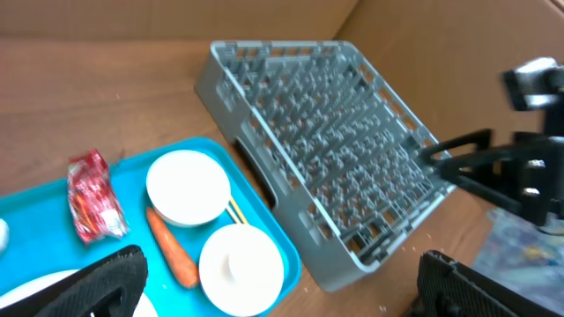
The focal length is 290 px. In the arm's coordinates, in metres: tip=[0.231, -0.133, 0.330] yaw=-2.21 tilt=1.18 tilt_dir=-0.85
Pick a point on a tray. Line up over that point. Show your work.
Tray: at (46, 250)
Going straight down, the gripper lands: below the picture
Offset right in the picture: about -0.143 m
Offset up in the picture: about 0.092 m
Picture right, in the arm's axes = (cos(yaw), sin(yaw)) = (cos(-2.21), sin(-2.21)) = (-0.597, -0.803)
Picture up, in the arm's axes = (-sin(yaw), cos(yaw)) = (0.803, -0.597)
Move = offset right * picture right + offset up * picture up = -0.143 * (-0.597, -0.803) + 0.092 * (0.803, -0.597) = (0.159, 0.060) m
Goal = tip + move = (0.231, -0.133) + (0.159, 0.060) = (0.390, -0.073) m
Length of the move = sqrt(0.159^2 + 0.060^2) = 0.170 m
Lined up to begin with (within 0.02 m)? 0.170 >= 0.02, so no
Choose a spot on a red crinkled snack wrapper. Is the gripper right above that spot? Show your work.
Red crinkled snack wrapper: at (97, 210)
Going straight down, the gripper lands: below the picture
Offset right in the picture: about -0.109 m
Offset up in the picture: about 0.148 m
Picture right, in the arm's axes = (cos(yaw), sin(yaw)) = (cos(-2.21), sin(-2.21)) = (-0.597, -0.803)
Picture up, in the arm's axes = (-sin(yaw), cos(yaw)) = (0.803, -0.597)
Move = offset right * picture right + offset up * picture up = -0.109 * (-0.597, -0.803) + 0.148 * (0.803, -0.597) = (0.184, -0.001) m
Goal = tip + move = (0.231, -0.133) + (0.184, -0.001) = (0.415, -0.134) m
Length of the move = sqrt(0.184^2 + (-0.001)^2) = 0.184 m
Lined up (within 0.02 m)? 0.184 >= 0.02, so no
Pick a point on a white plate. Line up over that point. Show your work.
White plate: at (189, 187)
Going straight down, the gripper lands: below the picture
Offset right in the picture: about -0.003 m
Offset up in the picture: about 0.198 m
Picture right, in the arm's axes = (cos(yaw), sin(yaw)) = (cos(-2.21), sin(-2.21)) = (-0.597, -0.803)
Picture up, in the arm's axes = (-sin(yaw), cos(yaw)) = (0.803, -0.597)
Move = offset right * picture right + offset up * picture up = -0.003 * (-0.597, -0.803) + 0.198 * (0.803, -0.597) = (0.161, -0.116) m
Goal = tip + move = (0.231, -0.133) + (0.161, -0.116) = (0.392, -0.249) m
Length of the move = sqrt(0.161^2 + (-0.116)^2) = 0.198 m
Lined up to begin with (within 0.02 m)? 0.198 >= 0.02, so no
